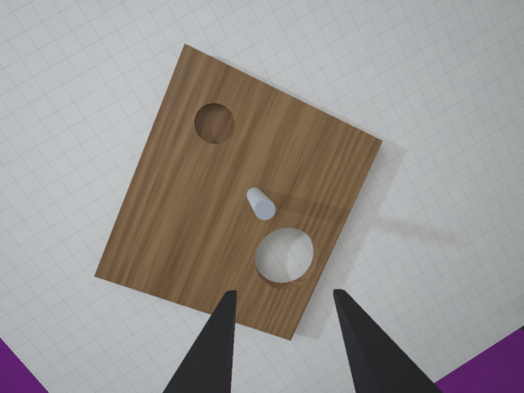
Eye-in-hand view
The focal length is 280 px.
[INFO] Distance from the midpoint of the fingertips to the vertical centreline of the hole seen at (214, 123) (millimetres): 95
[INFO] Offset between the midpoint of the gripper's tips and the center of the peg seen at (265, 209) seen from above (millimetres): 33
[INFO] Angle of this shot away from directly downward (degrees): 11
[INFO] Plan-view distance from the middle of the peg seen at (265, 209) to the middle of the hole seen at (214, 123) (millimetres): 64
